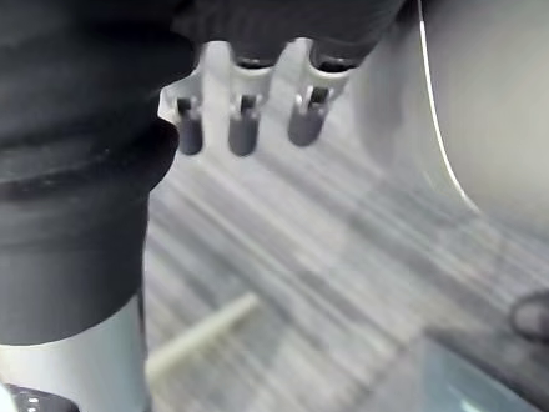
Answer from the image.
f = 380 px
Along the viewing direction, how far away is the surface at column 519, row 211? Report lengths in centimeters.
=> ~12.8 cm.
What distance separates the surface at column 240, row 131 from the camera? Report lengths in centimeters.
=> ~17.9 cm.
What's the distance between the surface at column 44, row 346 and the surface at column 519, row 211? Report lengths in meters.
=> ~0.135 m.
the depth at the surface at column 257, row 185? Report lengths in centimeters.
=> ~69.9 cm.
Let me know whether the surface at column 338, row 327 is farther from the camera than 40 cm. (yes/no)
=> Yes.
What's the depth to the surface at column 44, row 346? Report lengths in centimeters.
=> ~5.9 cm.
